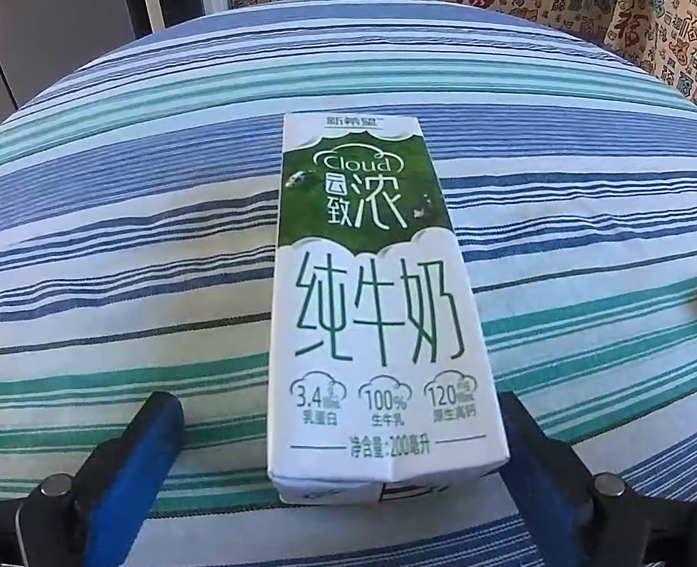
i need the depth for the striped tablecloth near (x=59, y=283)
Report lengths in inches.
Around 6.1 inches.

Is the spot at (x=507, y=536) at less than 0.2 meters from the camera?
yes

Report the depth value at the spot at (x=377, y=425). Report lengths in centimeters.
The depth is 8.7 centimeters.

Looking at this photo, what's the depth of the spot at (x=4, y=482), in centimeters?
Somewhere near 10.4 centimeters.

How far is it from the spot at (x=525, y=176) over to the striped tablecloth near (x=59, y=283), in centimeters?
Straight line: 22.7 centimeters.

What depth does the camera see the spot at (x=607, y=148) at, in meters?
Estimated at 0.227 meters.

